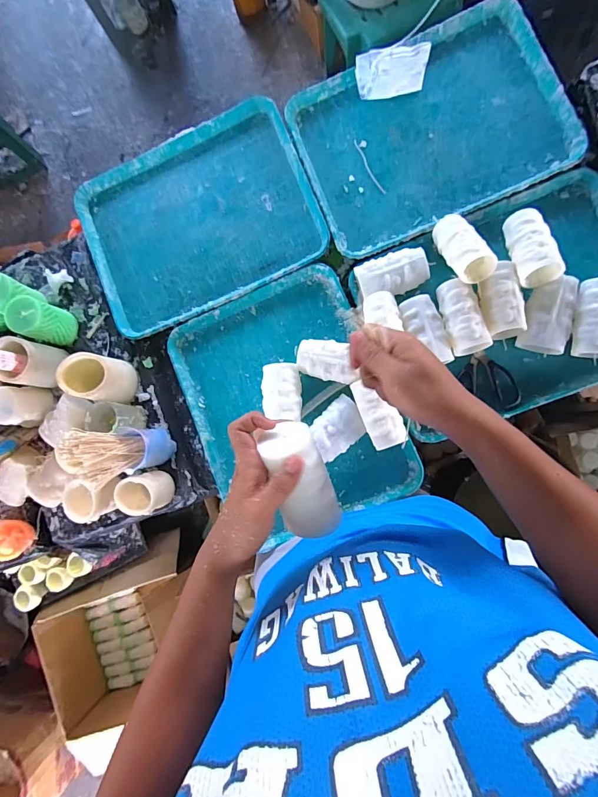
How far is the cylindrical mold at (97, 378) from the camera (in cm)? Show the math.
Edge pixels: (56, 369), (138, 387)
True size ~ 15.2 cm
Size in pixels = sqrt((138 - 56)**2 + (387 - 369)**2) = 84 px
Focal length ~ 390 px
Depth = focal length * true size / size in pixels = 390 * 15.2 / 84 = 70.6 cm
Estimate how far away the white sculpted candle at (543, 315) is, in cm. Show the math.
Edge pixels: (565, 275), (542, 354)
True size ~ 13.3 cm
Size in pixels = sqrt((565 - 542)**2 + (354 - 275)**2) = 82 px
Depth = focal length * true size / size in pixels = 390 * 13.3 / 82 = 63.3 cm
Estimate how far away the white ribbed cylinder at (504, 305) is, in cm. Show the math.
Edge pixels: (499, 261), (518, 335)
True size ~ 12.4 cm
Size in pixels = sqrt((518 - 499)**2 + (335 - 261)**2) = 76 px
Depth = focal length * true size / size in pixels = 390 * 12.4 / 76 = 63.6 cm
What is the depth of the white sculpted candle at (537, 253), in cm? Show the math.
Edge pixels: (518, 210), (546, 284)
True size ~ 12.5 cm
Size in pixels = sqrt((546 - 518)**2 + (284 - 210)**2) = 79 px
Depth = focal length * true size / size in pixels = 390 * 12.5 / 79 = 61.7 cm
